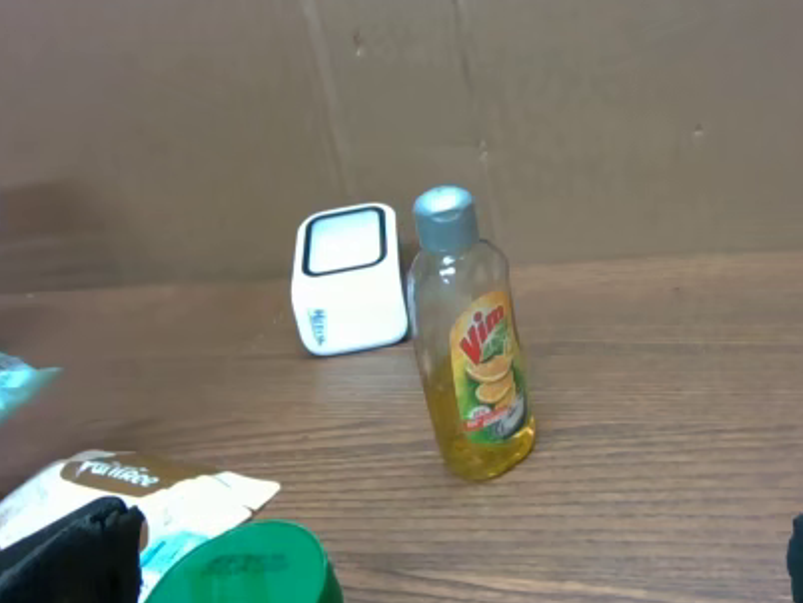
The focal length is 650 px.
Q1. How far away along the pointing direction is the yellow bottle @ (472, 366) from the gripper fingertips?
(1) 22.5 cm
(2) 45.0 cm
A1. 1

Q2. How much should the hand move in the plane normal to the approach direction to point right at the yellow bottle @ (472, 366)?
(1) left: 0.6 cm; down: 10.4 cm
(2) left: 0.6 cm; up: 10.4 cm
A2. 1

